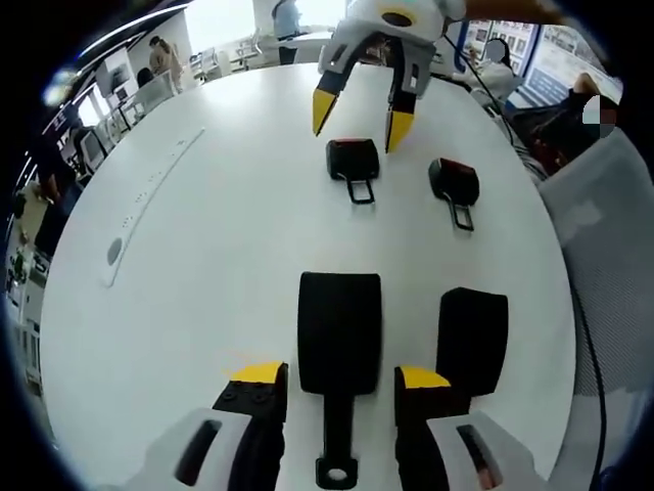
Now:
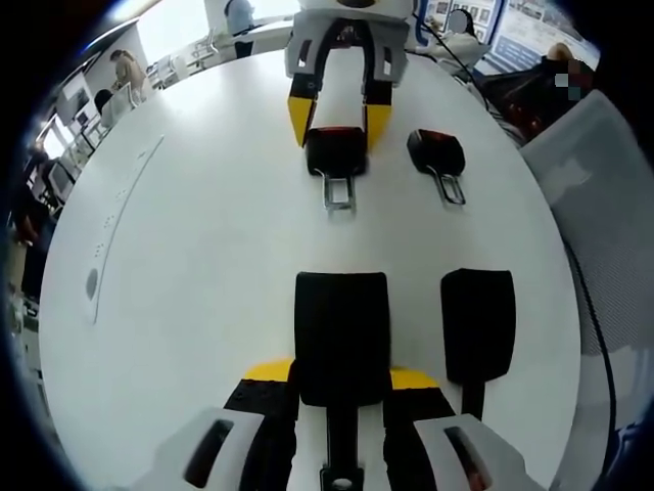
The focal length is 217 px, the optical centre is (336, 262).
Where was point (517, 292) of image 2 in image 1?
[511, 316]
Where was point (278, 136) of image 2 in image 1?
[310, 146]
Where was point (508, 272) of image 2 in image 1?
[505, 297]
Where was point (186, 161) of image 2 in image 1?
[221, 155]
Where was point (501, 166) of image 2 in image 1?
[515, 198]
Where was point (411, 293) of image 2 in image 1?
[411, 304]
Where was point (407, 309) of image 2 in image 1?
[405, 319]
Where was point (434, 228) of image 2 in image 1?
[441, 249]
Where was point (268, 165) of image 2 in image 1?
[297, 171]
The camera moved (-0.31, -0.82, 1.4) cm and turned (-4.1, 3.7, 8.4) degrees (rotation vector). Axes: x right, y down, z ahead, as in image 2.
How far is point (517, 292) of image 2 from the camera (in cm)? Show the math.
Match in image 1: (511, 316)
Lens distortion: too large to triangulate
Estimated depth ≈ 14.0 cm
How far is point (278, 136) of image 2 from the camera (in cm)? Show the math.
Match in image 1: (310, 146)
Lens distortion: too large to triangulate
Estimated depth ≈ 19.3 cm
